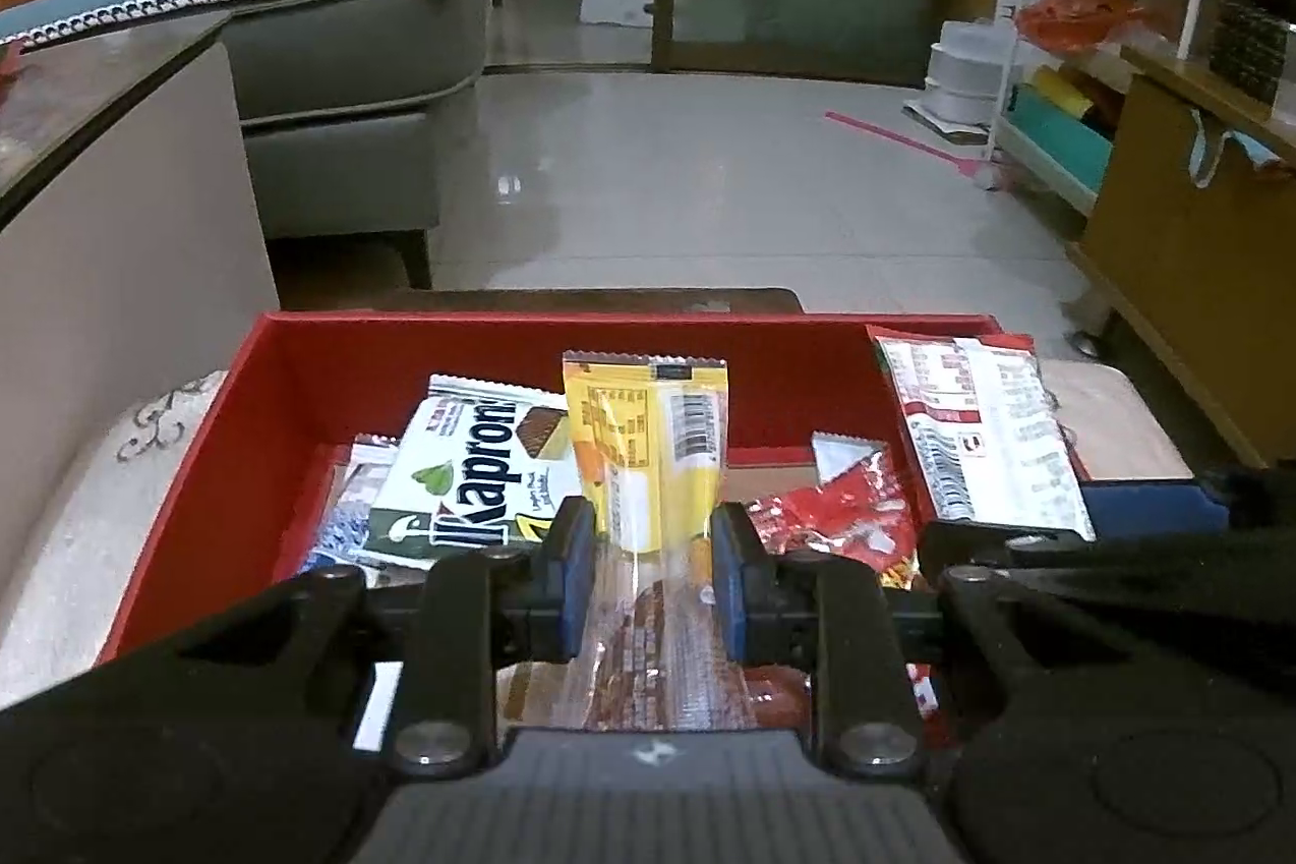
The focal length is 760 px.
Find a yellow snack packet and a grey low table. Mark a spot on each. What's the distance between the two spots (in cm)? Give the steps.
Yellow snack packet: at (648, 440), depth: about 17.3 cm
Grey low table: at (38, 165), depth: about 28.4 cm
Offset in the image plane: about 32.9 cm
Depth offset = 28.4 - 17.3 = 11.1 cm
Distance = sqrt(offset in the image plane^2 + depth offset^2) = sqrt(32.9^2 + 11.1^2) = 34.7 cm
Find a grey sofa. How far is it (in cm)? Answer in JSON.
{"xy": [353, 63], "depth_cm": 64.4}
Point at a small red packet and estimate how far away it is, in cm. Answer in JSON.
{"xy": [841, 516], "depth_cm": 21.3}
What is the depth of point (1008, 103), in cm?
117.0
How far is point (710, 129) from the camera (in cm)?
144.0
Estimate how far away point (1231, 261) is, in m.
0.574
